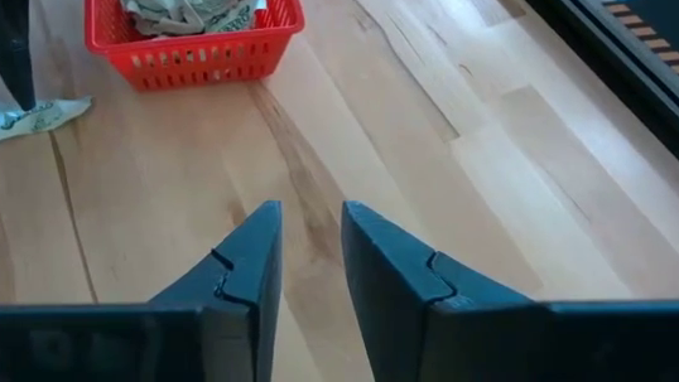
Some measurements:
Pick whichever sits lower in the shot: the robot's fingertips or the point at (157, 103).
the robot's fingertips

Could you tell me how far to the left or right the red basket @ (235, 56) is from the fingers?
3.7 cm left

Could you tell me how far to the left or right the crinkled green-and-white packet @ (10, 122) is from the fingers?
16.8 cm left

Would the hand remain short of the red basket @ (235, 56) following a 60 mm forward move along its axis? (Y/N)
Y

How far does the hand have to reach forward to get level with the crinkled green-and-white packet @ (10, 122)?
13.1 cm

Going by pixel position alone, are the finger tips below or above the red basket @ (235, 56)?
below

